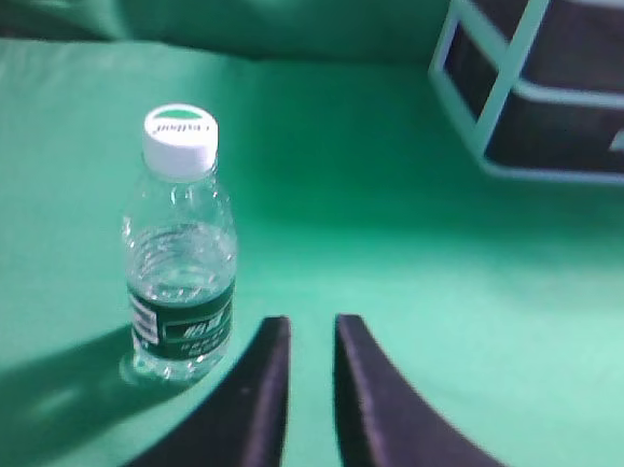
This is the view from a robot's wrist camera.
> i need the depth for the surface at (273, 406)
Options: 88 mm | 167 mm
88 mm
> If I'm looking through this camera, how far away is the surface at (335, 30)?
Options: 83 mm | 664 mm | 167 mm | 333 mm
664 mm
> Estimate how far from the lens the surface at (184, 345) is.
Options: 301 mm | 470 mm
301 mm
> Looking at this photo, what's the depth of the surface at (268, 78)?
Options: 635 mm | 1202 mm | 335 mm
635 mm
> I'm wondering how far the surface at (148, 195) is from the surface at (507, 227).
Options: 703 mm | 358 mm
358 mm
